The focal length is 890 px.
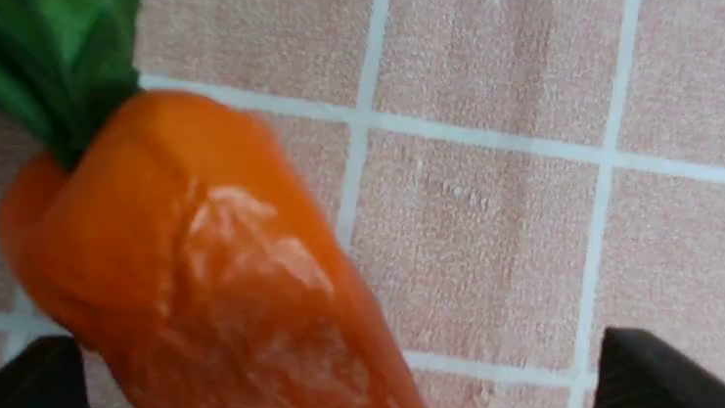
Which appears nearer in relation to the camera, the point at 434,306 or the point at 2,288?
the point at 2,288

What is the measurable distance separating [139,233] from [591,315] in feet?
0.380

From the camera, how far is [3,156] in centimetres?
16.2

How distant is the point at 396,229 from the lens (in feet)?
0.608

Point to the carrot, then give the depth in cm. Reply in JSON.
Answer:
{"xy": [214, 309], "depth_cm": 12.2}

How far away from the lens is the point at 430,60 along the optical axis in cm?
18.4

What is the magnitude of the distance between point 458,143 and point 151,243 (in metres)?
0.087

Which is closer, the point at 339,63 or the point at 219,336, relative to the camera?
the point at 219,336

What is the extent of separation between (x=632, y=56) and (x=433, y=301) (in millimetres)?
70

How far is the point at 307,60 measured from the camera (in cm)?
17.7

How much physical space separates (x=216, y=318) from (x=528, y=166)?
9.3 centimetres

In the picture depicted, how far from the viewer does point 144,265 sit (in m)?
0.118

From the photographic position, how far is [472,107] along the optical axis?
0.188 meters

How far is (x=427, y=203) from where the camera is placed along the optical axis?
0.187 meters

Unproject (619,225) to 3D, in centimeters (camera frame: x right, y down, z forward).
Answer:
(5.6, 0.5, 20.0)

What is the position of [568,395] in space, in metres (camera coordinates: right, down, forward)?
(0.045, 0.042, 0.199)

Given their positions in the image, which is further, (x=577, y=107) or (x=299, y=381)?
(x=577, y=107)

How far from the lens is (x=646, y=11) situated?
19.8cm
